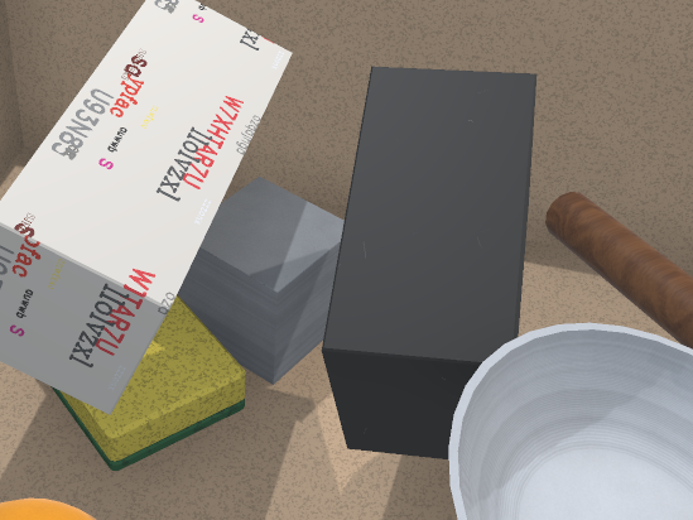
closer one (the box seen at (118, 201), the block seen at (265, 277)) = box
distance from camera to the spot at pixel (497, 317) (m) = 0.396
more distant of the spot at pixel (325, 466) / the spot at pixel (412, 391) = spot at pixel (325, 466)
greater camera distance (the spot at pixel (345, 355), the spot at pixel (376, 63)) = spot at pixel (376, 63)
